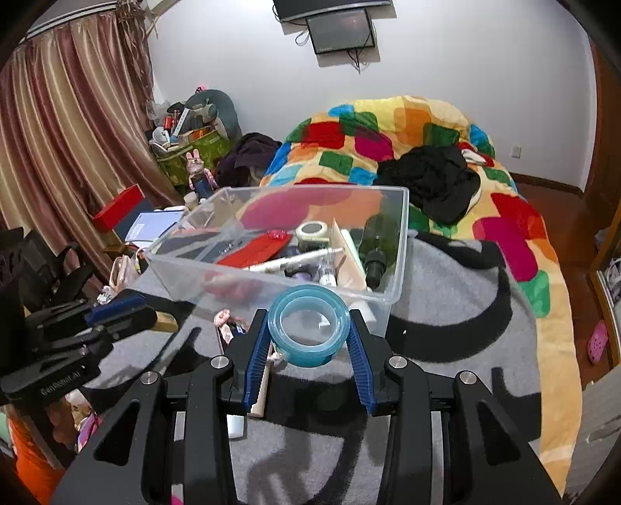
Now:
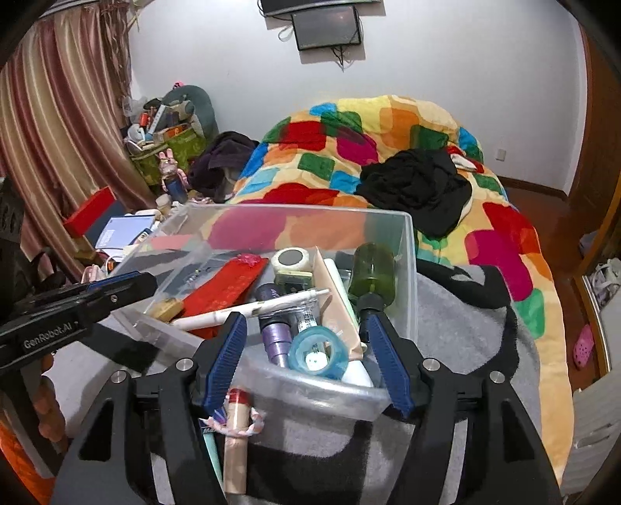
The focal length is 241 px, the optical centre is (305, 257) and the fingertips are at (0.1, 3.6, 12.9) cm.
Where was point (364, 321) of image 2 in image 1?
[370, 270]
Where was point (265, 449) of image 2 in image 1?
[285, 377]
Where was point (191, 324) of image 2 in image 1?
[226, 279]
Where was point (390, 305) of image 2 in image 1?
[393, 263]
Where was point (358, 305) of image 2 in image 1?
[366, 259]
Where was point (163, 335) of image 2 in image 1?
[199, 293]
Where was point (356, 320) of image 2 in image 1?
[364, 271]
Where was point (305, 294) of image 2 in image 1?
[323, 251]
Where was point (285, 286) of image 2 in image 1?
[307, 249]
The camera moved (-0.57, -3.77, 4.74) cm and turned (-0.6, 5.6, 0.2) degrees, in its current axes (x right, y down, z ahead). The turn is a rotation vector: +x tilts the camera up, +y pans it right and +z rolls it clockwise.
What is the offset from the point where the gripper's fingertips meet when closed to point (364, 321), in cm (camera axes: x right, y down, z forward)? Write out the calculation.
Match in image 1: (370, 270)
Lens distortion: small
Corrected for the turn = (370, 270) rotated by (0.6, -5.6, -0.2) degrees = (345, 267)
Disparity in y = 267 − 321 = -54 px
Pixels from centre = 267 − 257 = 10 px
Depth = (focal length × move down − pixels from centre × move ahead) / disparity = (241 × (-3.77) − 10 × 4.74) / (-54) = (-908.57 − 47.4) / (-54) = -955.97 / (-54) = 17.7 cm
Right of the camera ≈ 4.5 cm
Down from the camera ≈ 4.9 cm
From the fingertips = (right, down, depth) − fingertips = (4.5, 4.9, 17.7) − (0.1, 3.6, 12.9) = (4.4, 1.3, 4.8) cm
Between the fingers? no
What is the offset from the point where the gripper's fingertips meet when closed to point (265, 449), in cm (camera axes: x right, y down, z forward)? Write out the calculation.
Match in image 1: (285, 377)
Lens distortion: too large to triangulate
Depth ≈ 12.3 cm
Right of the camera ≈ -2.7 cm
Down from the camera ≈ 13.0 cm
From the fingertips = (right, down, depth) − fingertips = (-2.7, 13.0, 12.3) − (0.1, 3.6, 12.9) = (-2.8, 9.4, -0.6) cm
Between the fingers? no
